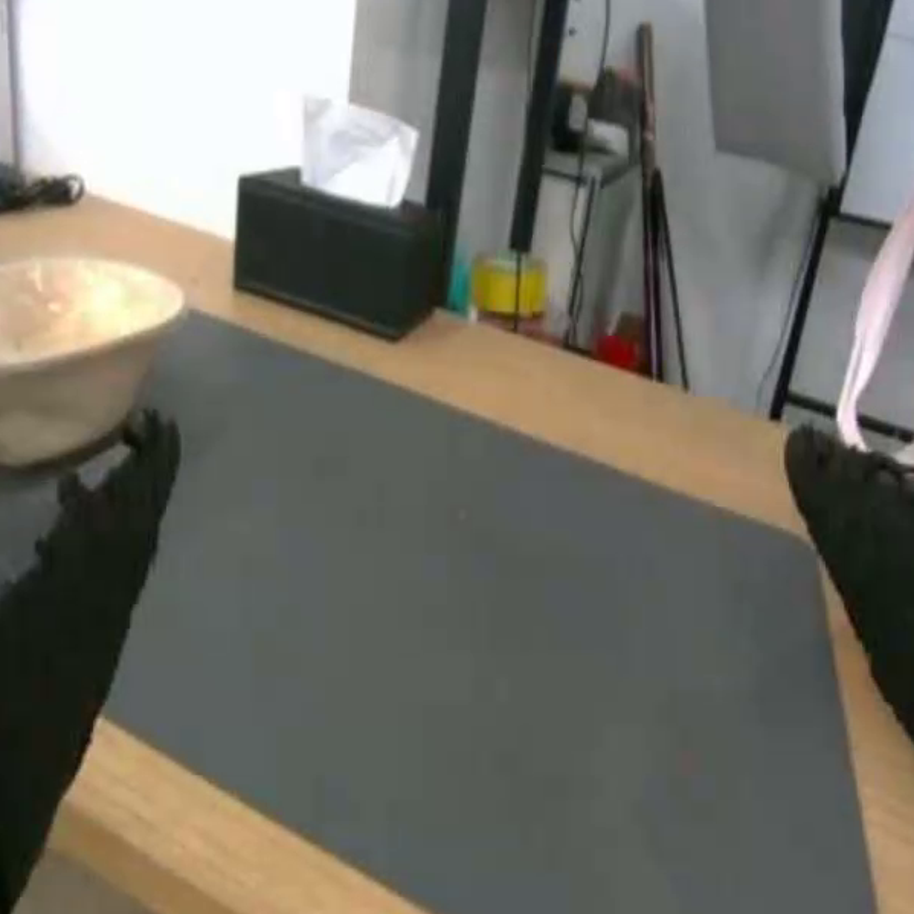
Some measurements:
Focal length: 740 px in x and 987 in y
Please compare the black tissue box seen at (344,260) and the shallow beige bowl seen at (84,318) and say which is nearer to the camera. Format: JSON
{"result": "shallow beige bowl"}
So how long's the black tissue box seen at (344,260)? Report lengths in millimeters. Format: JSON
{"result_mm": 240}
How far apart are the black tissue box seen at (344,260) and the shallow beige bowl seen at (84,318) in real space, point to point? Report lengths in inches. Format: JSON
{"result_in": 11.1}
